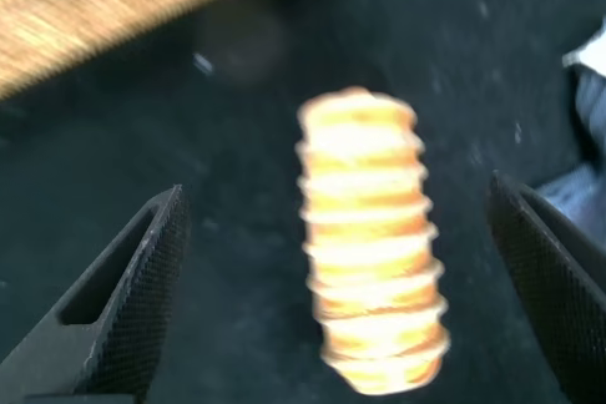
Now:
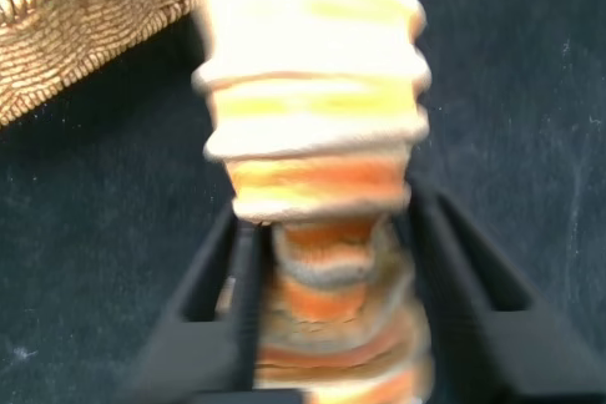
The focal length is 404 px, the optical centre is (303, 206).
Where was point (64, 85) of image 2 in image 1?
out of view
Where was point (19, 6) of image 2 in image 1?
out of view
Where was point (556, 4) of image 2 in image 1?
out of view
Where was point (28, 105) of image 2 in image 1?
out of view
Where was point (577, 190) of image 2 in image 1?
out of view
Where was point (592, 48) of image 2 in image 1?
out of view
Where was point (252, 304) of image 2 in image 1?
on the gripper
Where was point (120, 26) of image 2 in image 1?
out of view
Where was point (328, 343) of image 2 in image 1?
out of view
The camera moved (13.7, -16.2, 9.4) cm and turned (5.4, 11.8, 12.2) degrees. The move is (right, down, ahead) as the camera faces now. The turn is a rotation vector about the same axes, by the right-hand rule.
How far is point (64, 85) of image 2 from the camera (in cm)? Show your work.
Same point in image 1: out of view, so can't triangulate
Depth by eye ≈ 16.5 cm
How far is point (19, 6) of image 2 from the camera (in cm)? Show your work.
Same point in image 1: out of view, so can't triangulate
Depth by eye ≈ 11.1 cm
